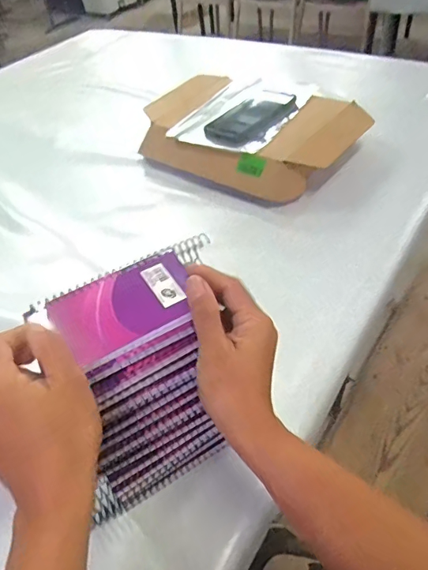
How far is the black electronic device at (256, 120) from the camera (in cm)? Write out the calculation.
Edges: (214, 144), (292, 94)
True span ≈ 15.7 cm
Apparent span = √((292 − 214)² + (144 − 94)²) = 93 px
Focal length ≈ 440 px
Depth = focal length × true span / apparent span = 440 × 15.7 / 93 = 74.3 cm
